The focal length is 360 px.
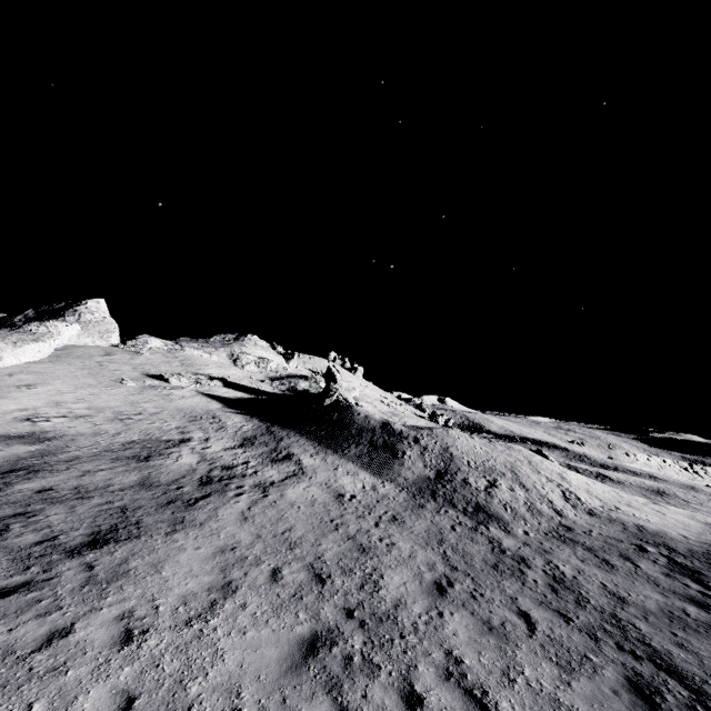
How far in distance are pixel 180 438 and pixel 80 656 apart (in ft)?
53.2

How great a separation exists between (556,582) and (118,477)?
15581mm

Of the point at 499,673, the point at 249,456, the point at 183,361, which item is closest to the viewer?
the point at 499,673

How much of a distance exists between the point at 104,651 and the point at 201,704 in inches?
75.8

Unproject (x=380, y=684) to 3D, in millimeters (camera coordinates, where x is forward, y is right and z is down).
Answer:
(5770, 406, 5346)

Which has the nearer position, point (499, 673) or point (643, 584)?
point (499, 673)

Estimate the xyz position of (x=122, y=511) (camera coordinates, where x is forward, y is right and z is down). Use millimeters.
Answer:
(11102, -7268, 4874)

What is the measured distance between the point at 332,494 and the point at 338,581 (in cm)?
666

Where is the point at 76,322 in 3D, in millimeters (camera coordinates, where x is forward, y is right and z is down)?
(40031, -31462, -3690)

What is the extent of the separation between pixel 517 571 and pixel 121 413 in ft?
74.8

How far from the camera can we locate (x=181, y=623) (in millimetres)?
6508

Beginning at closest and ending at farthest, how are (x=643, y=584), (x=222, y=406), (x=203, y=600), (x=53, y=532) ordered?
1. (x=203, y=600)
2. (x=53, y=532)
3. (x=643, y=584)
4. (x=222, y=406)

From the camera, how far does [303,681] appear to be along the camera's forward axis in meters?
5.64

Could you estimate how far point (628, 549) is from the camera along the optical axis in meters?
13.4

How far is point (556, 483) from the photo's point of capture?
70.3ft

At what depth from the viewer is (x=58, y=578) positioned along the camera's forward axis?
7355 millimetres

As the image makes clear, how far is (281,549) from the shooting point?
998cm

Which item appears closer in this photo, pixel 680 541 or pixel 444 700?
pixel 444 700

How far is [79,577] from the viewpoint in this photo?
295 inches

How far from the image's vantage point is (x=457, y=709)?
546cm

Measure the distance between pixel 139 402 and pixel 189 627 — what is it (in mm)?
22171

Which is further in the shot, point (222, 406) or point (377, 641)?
point (222, 406)

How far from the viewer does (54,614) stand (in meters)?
6.28
